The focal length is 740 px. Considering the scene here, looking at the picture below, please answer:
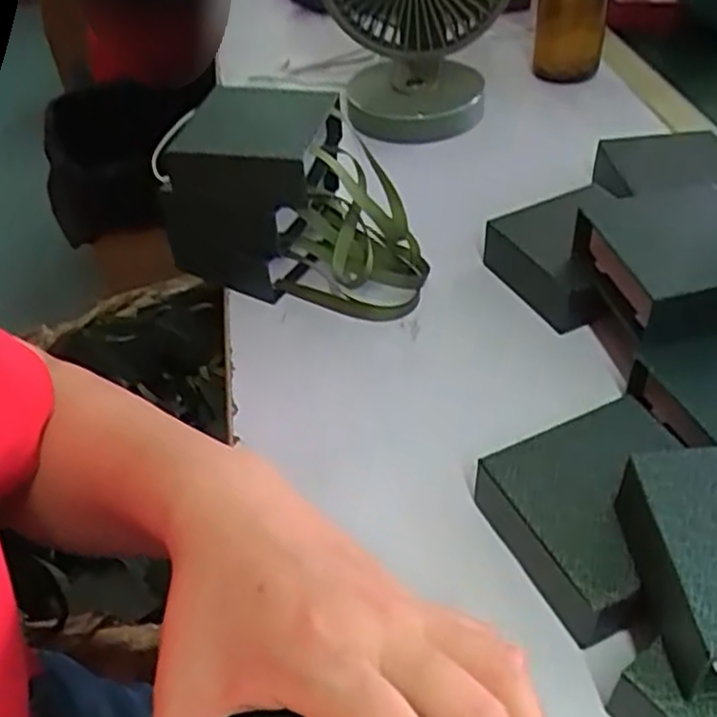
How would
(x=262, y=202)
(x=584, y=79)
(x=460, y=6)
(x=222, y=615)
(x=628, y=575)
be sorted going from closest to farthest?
1. (x=222, y=615)
2. (x=628, y=575)
3. (x=262, y=202)
4. (x=460, y=6)
5. (x=584, y=79)

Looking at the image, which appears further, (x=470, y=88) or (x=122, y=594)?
(x=122, y=594)

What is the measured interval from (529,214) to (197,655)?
36.2 cm

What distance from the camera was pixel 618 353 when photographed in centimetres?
43.1

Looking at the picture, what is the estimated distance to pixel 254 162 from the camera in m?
0.440

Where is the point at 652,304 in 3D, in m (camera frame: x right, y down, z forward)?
(0.158, -0.029, 0.399)

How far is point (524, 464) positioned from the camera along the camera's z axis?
1.204 ft

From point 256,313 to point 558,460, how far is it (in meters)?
0.228

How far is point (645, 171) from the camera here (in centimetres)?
60.6

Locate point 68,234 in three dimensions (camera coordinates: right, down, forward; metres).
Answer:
(-0.504, -0.215, 1.294)

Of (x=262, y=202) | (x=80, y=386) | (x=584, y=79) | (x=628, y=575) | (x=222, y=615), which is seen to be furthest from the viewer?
(x=584, y=79)

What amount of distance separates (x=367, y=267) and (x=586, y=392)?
15.4 cm

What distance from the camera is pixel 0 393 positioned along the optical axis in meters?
0.330

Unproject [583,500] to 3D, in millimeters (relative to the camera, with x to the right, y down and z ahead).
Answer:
(104, 65, 343)

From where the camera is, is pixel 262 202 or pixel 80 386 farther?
pixel 262 202

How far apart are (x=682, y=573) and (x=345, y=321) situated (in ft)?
0.888

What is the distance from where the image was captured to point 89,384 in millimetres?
383

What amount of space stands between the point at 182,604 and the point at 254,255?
11.04 inches

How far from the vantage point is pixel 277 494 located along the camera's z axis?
0.284 meters

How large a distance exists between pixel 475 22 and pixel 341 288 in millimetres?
267

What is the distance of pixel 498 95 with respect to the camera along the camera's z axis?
0.630 m

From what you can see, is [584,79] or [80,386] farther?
[584,79]

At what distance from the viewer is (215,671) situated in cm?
23.7
